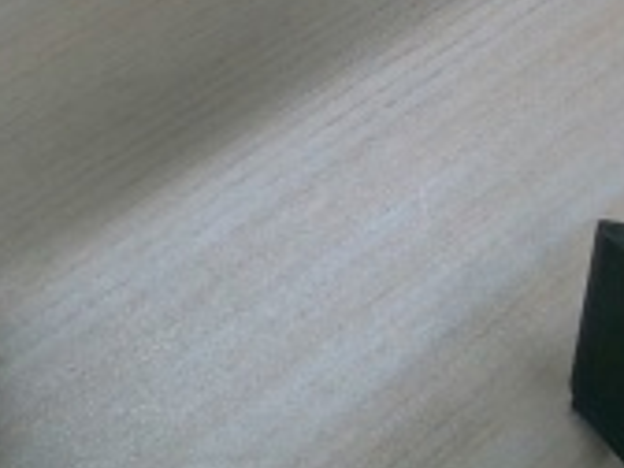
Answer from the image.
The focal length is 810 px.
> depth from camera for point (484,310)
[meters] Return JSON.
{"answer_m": 0.115}
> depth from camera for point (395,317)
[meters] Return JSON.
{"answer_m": 0.112}
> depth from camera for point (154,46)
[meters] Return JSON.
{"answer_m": 0.128}
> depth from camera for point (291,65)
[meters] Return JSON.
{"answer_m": 0.130}
